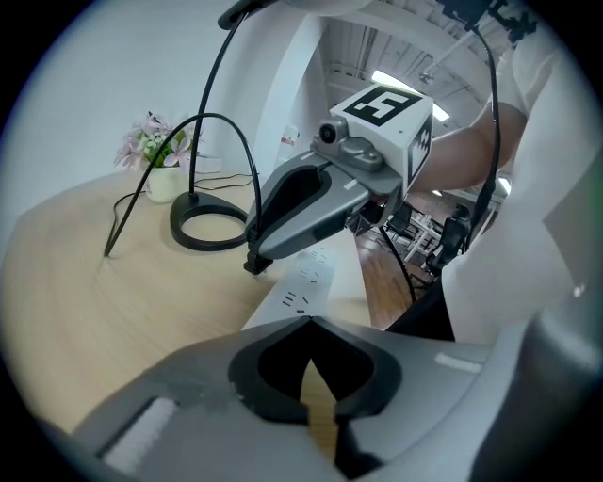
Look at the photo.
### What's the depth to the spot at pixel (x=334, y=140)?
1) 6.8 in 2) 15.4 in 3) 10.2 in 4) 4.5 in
4

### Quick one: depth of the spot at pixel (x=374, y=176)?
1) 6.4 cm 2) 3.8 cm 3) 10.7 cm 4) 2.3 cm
3

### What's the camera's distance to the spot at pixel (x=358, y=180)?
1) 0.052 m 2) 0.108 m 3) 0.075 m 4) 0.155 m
2

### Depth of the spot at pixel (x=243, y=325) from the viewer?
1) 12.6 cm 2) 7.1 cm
1

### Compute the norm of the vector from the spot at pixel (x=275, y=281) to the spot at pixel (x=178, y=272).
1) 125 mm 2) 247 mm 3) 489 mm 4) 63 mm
1

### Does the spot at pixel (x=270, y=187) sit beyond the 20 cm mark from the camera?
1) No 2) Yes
1

